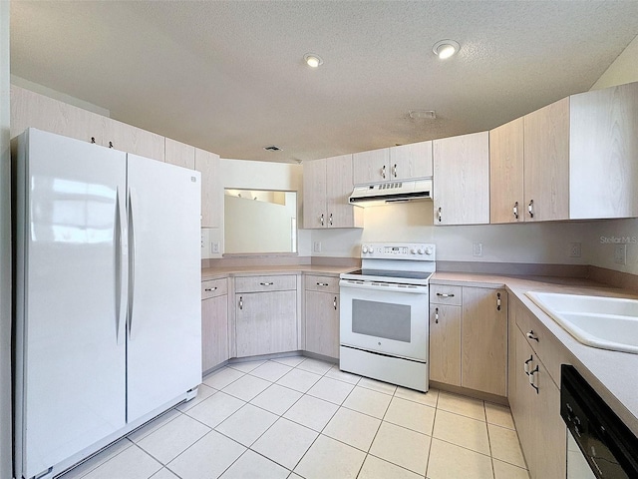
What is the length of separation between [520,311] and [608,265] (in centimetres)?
94

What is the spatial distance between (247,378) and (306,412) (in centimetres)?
73

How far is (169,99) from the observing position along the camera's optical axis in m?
2.39

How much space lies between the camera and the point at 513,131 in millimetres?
2027

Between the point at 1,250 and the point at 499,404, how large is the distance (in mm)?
3169

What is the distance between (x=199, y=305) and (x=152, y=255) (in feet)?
1.81

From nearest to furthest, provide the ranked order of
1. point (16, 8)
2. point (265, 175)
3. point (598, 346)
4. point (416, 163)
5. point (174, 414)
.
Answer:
point (598, 346) → point (16, 8) → point (174, 414) → point (416, 163) → point (265, 175)

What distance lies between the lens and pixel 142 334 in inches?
66.5

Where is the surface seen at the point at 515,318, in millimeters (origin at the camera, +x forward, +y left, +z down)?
(1689, -1240, 499)

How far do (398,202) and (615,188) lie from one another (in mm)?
1517

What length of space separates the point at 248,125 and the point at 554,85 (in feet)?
9.05

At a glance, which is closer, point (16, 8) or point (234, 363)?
point (16, 8)

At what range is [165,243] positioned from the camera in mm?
1826

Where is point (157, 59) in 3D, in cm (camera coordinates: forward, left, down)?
(185, 112, -124)

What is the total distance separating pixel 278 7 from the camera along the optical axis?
144cm

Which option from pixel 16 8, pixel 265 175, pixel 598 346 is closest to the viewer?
pixel 598 346

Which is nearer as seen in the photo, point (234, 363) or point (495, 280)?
point (495, 280)

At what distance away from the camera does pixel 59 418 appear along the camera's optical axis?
135cm

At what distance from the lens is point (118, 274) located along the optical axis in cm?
157

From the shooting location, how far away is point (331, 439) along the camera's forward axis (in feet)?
5.53

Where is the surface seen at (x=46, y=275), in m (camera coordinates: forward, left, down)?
(1.31, 1.33, 0.18)

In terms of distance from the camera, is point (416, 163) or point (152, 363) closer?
point (152, 363)

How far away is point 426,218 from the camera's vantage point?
2.77 m
